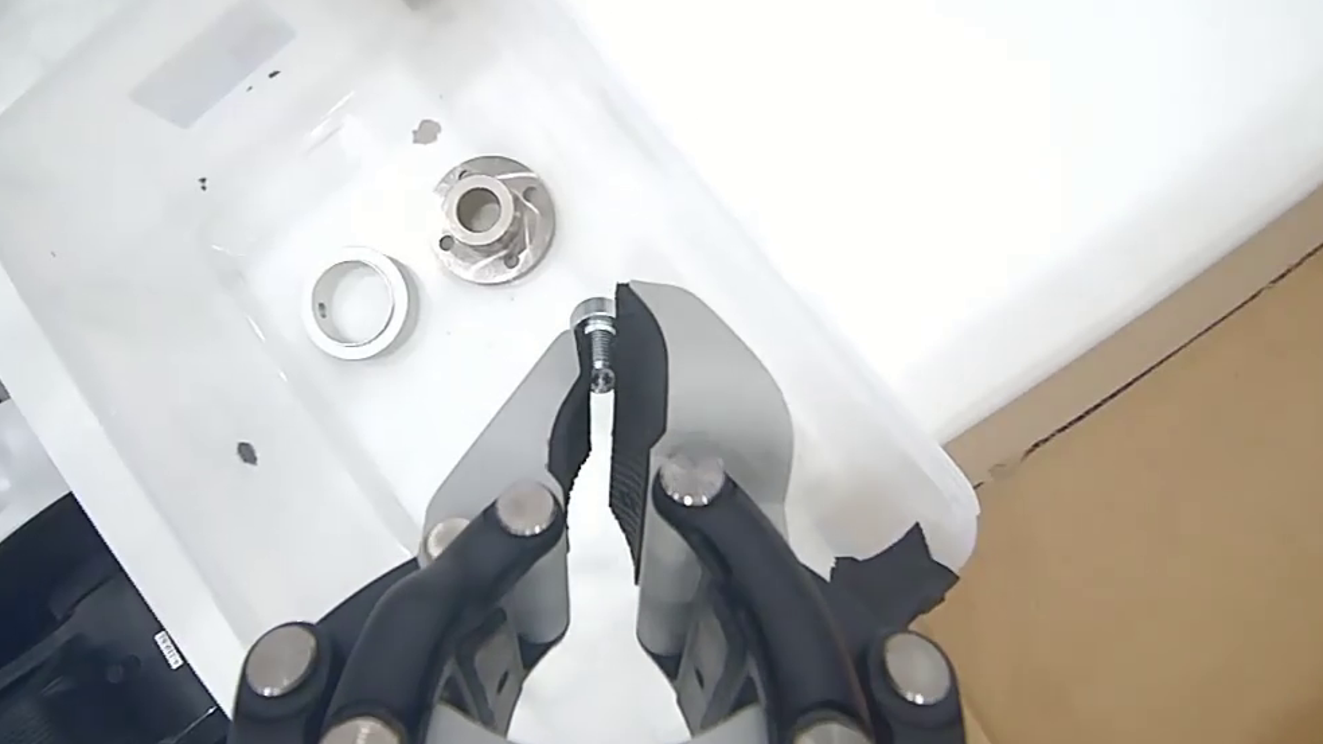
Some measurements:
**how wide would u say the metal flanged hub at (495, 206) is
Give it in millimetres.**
It's about 49 millimetres across.

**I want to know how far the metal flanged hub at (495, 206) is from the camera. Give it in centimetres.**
Approximately 29.7 centimetres.

